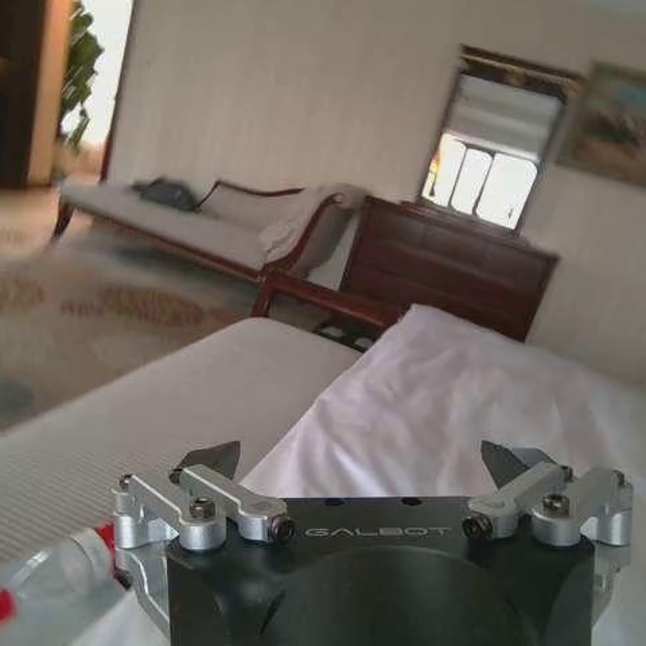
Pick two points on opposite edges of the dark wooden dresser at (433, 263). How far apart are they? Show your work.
Actual span ~ 113.0 cm
Edges: (354, 241), (542, 293)
Span in the image = sqrt((542 - 354)**2 + (293 - 241)**2) = 195 px
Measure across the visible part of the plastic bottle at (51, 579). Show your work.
Actual span ~ 5.3 cm
Edges: (37, 552), (61, 598)
Span in the image = sqrt((61 - 37)**2 + (598 - 552)**2) = 52 px
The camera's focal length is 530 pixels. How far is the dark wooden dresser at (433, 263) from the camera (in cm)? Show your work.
Depth = focal length * actual span / span in the image = 530 * 113.0 / 195 = 307.1 cm
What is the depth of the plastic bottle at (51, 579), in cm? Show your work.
Depth = focal length * actual span / span in the image = 530 * 5.3 / 52 = 54.0 cm
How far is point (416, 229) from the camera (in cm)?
312.1
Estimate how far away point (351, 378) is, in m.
1.055
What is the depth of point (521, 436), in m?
0.928
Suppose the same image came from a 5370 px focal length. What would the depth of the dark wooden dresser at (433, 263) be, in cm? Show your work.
Depth = focal length * actual span / span in the image = 5370 * 113.0 / 195 = 3111.8 cm
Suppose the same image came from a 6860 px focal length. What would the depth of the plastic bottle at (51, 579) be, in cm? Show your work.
Depth = focal length * actual span / span in the image = 6860 * 5.3 / 52 = 699.2 cm
